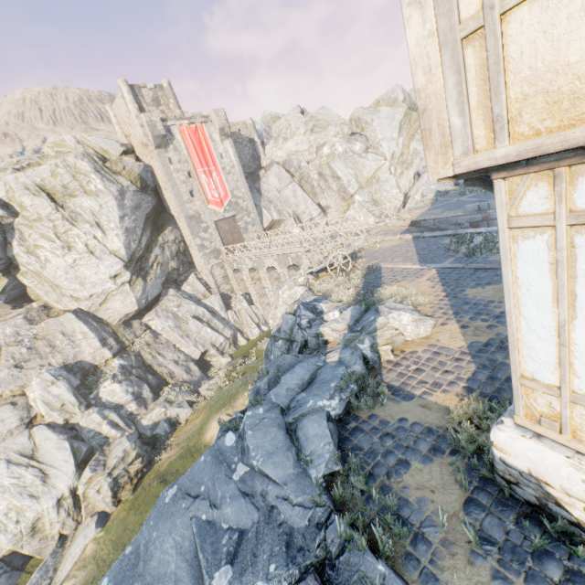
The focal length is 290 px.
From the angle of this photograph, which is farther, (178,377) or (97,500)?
(178,377)

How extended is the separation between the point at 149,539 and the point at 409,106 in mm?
46617

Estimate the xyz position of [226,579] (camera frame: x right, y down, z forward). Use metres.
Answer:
(-0.77, 3.35, 3.40)

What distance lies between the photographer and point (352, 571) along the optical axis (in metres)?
3.33

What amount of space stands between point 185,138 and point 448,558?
3403cm

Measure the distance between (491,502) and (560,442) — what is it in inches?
49.4

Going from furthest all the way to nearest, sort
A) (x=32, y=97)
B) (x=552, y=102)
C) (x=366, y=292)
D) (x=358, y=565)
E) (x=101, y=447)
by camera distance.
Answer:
(x=32, y=97) → (x=101, y=447) → (x=366, y=292) → (x=358, y=565) → (x=552, y=102)

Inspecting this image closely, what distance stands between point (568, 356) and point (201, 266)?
31.5 meters

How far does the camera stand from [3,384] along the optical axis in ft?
64.9

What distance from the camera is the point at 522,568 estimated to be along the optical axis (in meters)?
3.10

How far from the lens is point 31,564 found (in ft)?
50.2

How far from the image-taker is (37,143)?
203 ft

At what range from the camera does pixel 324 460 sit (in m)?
4.79

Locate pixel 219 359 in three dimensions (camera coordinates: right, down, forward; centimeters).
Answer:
(-696, 643, 2802)

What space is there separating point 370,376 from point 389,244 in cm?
1169

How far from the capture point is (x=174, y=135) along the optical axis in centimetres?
2858

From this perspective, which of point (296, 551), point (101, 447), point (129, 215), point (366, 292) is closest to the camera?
point (296, 551)

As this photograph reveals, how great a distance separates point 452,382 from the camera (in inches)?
226

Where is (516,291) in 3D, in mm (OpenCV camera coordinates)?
(2231, -14, 2908)

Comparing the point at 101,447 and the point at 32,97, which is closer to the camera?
the point at 101,447

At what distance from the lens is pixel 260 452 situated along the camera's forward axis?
5195mm

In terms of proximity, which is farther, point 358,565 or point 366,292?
point 366,292

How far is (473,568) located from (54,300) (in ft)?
99.7
